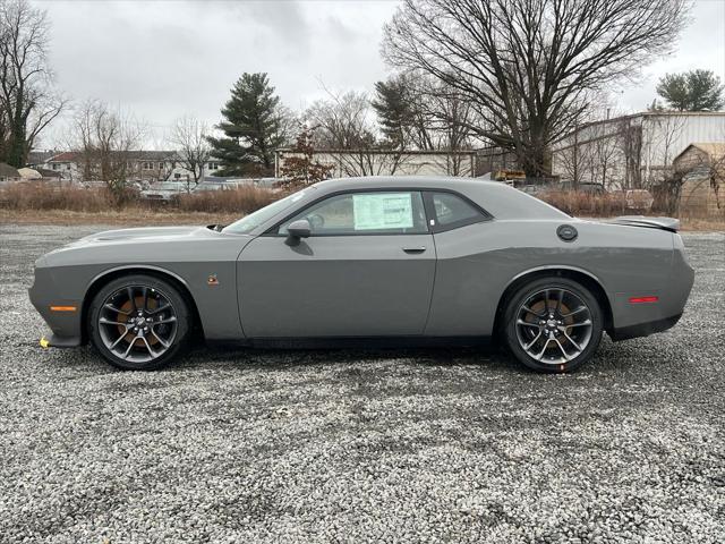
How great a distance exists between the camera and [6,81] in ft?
161

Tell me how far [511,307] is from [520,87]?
102ft

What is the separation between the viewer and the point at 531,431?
9.00 feet

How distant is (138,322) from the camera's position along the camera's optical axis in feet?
11.8

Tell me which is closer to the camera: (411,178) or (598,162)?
(411,178)

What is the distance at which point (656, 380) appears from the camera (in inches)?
139

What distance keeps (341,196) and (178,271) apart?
1.23m

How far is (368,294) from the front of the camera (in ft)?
11.6

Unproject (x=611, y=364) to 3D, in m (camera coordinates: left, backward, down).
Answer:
(-1.84, -3.87, 0.68)

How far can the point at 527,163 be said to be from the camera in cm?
3027

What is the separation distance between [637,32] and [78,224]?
30.2 m

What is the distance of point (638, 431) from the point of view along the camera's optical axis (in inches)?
108

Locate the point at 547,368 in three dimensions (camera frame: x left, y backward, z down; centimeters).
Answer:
(-127, -359, 67)

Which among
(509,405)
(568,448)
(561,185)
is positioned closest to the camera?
(568,448)

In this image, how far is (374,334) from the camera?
360 cm

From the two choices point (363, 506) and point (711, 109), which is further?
point (711, 109)

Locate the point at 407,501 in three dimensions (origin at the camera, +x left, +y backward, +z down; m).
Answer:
(-0.18, -2.12, 0.93)

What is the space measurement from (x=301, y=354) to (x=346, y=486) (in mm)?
1888

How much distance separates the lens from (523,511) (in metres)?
2.06

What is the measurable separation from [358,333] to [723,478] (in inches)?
83.8

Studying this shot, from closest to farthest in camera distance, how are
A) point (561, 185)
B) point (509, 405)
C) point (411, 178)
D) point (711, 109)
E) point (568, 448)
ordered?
point (568, 448), point (509, 405), point (411, 178), point (561, 185), point (711, 109)

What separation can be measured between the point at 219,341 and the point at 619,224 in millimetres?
2962

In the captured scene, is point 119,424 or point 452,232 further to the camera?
point 452,232
